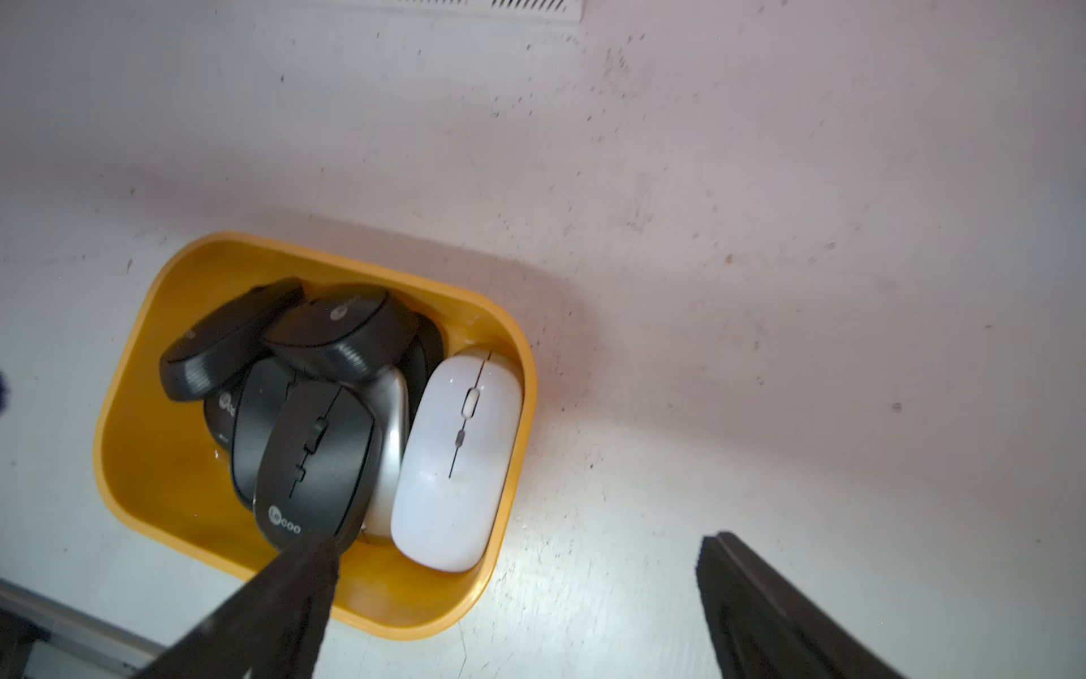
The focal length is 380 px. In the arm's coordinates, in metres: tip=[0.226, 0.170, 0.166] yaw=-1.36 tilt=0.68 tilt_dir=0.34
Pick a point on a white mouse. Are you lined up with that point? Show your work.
White mouse: at (458, 454)
Spot straight below the gripper: (553, 476)
Gap right in the image ~ -0.051 m
Gap up in the image ~ 0.016 m
Image right, in the arm's axes = (cos(yaw), sin(yaw)) = (cos(-1.36), sin(-1.36)) = (0.209, -0.978)
Image up, in the arm's axes = (-sin(yaw), cos(yaw)) = (0.978, 0.209)
Move = gap right * image right + gap up * image up = -0.051 * (0.209, -0.978) + 0.016 * (0.978, 0.209) = (0.005, 0.053) m
New position = tip + move = (0.226, 0.170) + (0.005, 0.053) = (0.231, 0.223) m
Length of the move = sqrt(0.005**2 + 0.053**2) = 0.053 m
Lined up (within 0.02 m)? 0.053 >= 0.02, so no
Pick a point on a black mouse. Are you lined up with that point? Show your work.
Black mouse: at (322, 454)
Spot straight below the gripper: (553, 476)
Gap right in the image ~ -0.126 m
Gap up in the image ~ 0.015 m
Image right, in the arm's axes = (cos(yaw), sin(yaw)) = (cos(-1.36), sin(-1.36)) = (0.209, -0.978)
Image up, in the arm's axes = (-sin(yaw), cos(yaw)) = (0.978, 0.209)
Move = gap right * image right + gap up * image up = -0.126 * (0.209, -0.978) + 0.015 * (0.978, 0.209) = (-0.012, 0.126) m
New position = tip + move = (0.226, 0.170) + (-0.012, 0.126) = (0.214, 0.296) m
Length of the move = sqrt((-0.012)**2 + 0.126**2) = 0.127 m
Lined up (within 0.02 m)? 0.127 >= 0.02, so no
